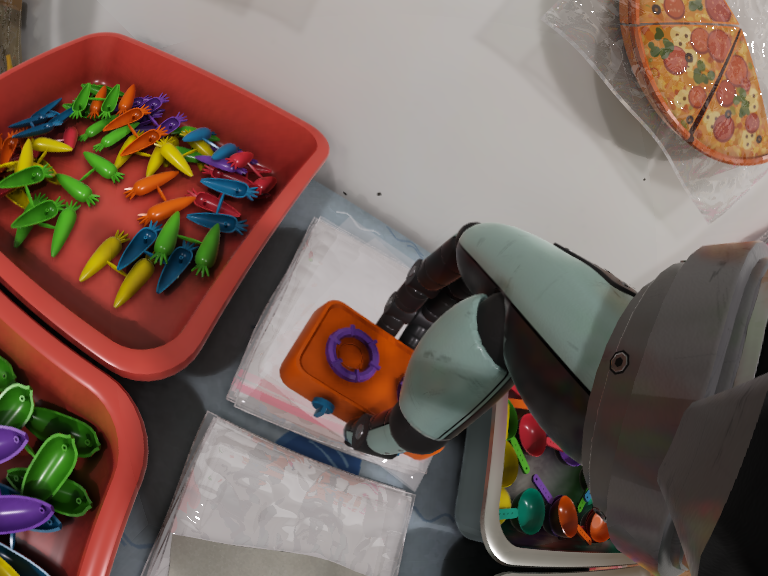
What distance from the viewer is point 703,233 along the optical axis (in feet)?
0.83

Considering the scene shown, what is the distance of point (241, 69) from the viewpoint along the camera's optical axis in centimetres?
25.6

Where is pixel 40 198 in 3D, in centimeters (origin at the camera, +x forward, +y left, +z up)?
(15.0, 23.6, 6.1)

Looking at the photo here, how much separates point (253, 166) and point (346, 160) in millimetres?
86

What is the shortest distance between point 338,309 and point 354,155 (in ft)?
0.58

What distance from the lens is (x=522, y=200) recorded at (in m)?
0.30

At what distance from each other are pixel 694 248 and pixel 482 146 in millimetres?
262

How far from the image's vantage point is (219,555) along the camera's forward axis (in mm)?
122

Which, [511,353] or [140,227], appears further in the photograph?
[140,227]

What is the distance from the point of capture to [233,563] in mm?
123

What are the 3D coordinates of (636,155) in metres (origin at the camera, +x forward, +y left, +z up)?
(0.231, -0.218, 0.115)

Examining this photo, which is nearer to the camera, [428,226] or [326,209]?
[326,209]

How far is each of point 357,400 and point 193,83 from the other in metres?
0.29

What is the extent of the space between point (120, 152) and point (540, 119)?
1.099ft

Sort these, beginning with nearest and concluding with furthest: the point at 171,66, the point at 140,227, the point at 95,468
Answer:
the point at 95,468
the point at 140,227
the point at 171,66

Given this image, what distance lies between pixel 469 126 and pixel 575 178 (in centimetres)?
10.5

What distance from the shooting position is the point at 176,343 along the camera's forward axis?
128 millimetres

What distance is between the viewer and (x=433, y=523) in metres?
0.20

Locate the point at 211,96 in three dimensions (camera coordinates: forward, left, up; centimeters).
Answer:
(24.6, 15.0, 16.6)

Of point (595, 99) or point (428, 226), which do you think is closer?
point (595, 99)

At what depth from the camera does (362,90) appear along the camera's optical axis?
257 mm

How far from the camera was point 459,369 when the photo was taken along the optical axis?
88 millimetres

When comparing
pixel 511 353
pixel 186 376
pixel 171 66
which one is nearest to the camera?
pixel 511 353
